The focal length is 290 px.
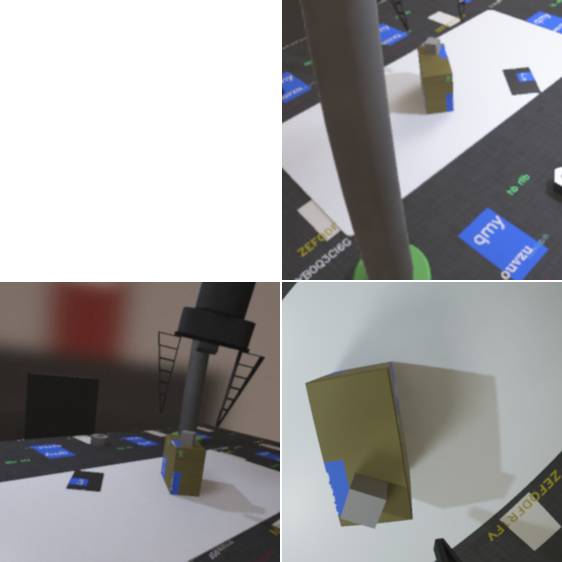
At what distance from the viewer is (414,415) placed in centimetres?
24.5

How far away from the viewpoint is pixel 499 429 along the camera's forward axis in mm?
254

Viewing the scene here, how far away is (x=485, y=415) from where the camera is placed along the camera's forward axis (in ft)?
0.819

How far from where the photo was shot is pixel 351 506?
15.1 centimetres

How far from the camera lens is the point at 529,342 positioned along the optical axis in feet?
0.775

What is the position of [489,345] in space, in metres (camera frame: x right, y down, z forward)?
(0.059, -0.064, 0.235)

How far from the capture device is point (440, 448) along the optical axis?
254mm

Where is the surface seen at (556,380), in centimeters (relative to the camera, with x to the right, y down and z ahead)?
(12.7, -3.8, 24.7)

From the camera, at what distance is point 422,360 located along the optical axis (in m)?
0.233

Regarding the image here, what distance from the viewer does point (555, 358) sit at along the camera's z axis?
241 mm

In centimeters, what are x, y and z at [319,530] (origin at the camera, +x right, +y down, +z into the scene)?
(-10.3, 11.5, 26.8)

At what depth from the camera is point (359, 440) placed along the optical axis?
164 millimetres
